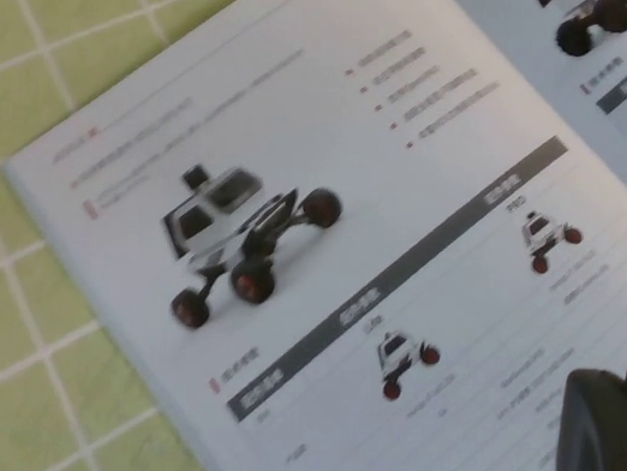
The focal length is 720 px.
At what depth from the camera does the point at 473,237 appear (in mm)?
327

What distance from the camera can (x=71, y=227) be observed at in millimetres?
323

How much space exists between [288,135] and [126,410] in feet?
0.464

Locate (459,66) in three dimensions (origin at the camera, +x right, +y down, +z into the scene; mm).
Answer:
(72, -84, 359)

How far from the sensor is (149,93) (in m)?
0.349

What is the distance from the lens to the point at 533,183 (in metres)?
0.338

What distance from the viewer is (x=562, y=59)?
359mm

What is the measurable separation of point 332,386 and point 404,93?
0.146 metres

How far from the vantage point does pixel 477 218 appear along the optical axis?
0.330 meters

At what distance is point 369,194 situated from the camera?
0.332 metres

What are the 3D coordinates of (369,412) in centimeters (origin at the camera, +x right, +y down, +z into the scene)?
(2.3, 7.3, 29.9)

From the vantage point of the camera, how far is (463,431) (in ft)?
0.978

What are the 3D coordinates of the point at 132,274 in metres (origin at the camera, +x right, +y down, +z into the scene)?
(-0.078, 0.017, 0.317)

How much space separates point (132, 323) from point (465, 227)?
0.499 ft

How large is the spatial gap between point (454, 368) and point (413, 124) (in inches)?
4.61

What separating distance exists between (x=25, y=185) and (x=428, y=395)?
19.9 centimetres

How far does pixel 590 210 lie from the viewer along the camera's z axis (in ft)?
1.101

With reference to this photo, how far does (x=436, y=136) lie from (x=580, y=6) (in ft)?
0.339
